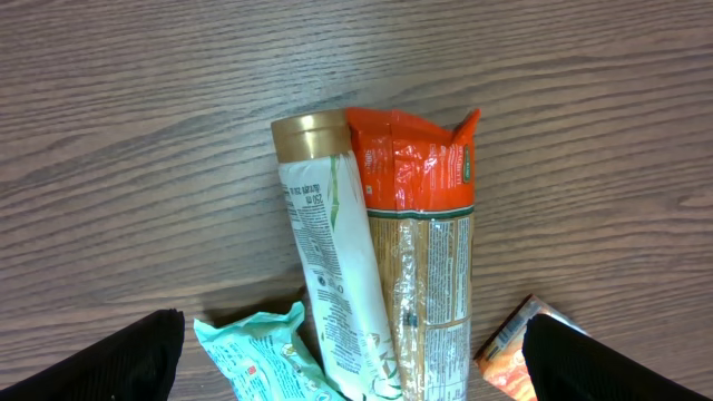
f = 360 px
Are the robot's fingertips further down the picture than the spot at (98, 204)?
yes
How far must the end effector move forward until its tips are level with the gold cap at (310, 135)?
13.1 centimetres
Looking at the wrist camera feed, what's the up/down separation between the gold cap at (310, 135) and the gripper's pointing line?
up by 1.8 centimetres
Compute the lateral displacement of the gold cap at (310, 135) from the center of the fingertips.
left by 2.5 centimetres
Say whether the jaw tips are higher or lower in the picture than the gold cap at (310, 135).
lower
